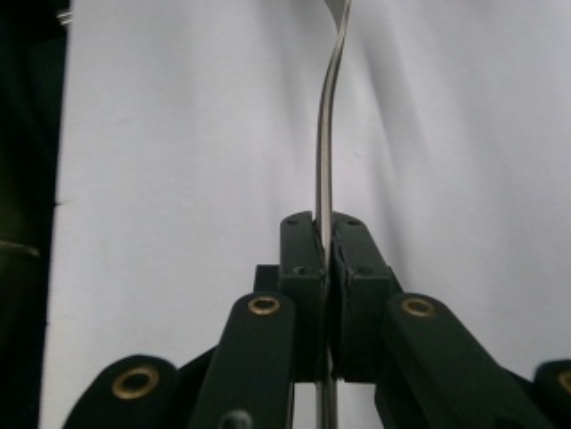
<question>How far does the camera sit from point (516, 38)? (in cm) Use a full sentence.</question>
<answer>From where the picture was taken, point (516, 38) is about 16.1 centimetres away.</answer>
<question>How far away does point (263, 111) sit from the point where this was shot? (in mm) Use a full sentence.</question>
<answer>Point (263, 111) is at a depth of 167 millimetres.</answer>
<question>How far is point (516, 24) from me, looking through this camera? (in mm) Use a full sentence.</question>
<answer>From the viewpoint of this photo, point (516, 24) is 163 millimetres away.</answer>
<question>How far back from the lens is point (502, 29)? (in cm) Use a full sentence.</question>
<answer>Relative to the camera, point (502, 29) sits at a depth of 16.3 centimetres.</answer>
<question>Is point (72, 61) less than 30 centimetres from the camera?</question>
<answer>Yes</answer>
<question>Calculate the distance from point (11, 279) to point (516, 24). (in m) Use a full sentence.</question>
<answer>The straight-line distance between point (11, 279) and point (516, 24) is 0.276 metres.</answer>
